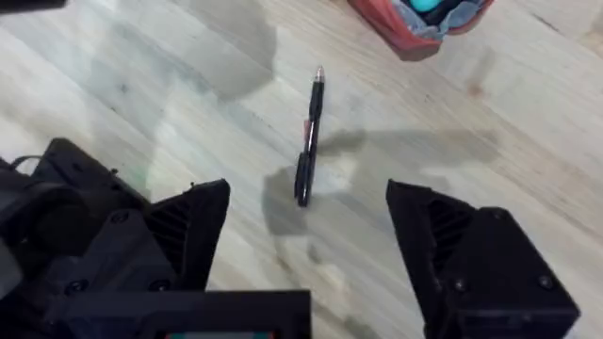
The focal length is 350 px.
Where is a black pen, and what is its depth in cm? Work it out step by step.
Location: (308, 137)
Edge pixels: (299, 206), (321, 66)
Size in the image = sqrt((321 - 299)^2 + (206 - 66)^2) = 142 px
Actual size: about 14.6 cm
Depth = focal length * actual size / size in the image = 350 * 14.6 / 142 = 36.0 cm
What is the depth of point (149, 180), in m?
0.390
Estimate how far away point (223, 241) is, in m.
0.382
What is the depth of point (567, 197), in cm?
32.6
